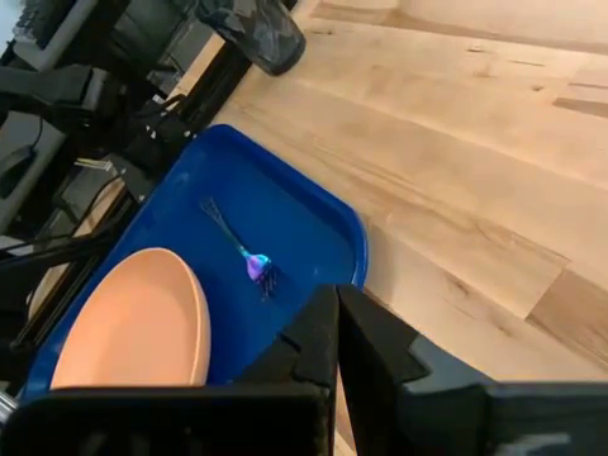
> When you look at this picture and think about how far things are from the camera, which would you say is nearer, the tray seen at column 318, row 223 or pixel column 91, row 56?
tray seen at column 318, row 223
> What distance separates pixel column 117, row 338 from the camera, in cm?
47.6
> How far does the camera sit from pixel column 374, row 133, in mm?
378
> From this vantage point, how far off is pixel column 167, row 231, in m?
0.517
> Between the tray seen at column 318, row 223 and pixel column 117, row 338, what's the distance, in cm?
28.8
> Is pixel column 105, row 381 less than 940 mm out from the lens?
Yep
